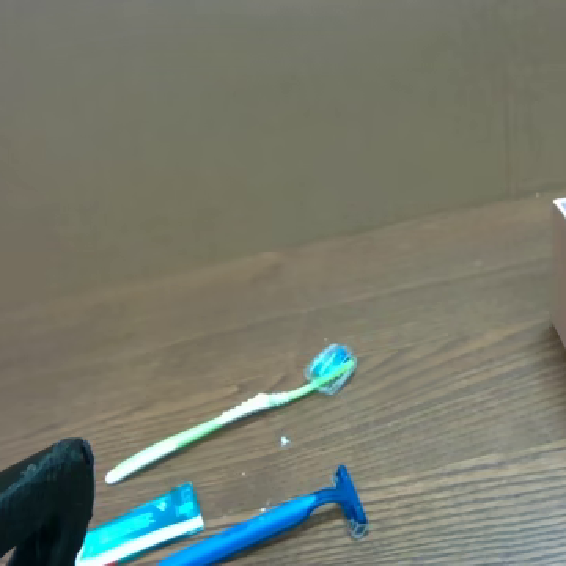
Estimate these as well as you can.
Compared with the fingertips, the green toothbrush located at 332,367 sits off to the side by 13 mm to the left.
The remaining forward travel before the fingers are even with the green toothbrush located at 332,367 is 249 mm.
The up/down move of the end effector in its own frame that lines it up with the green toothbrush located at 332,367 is 154 mm down.
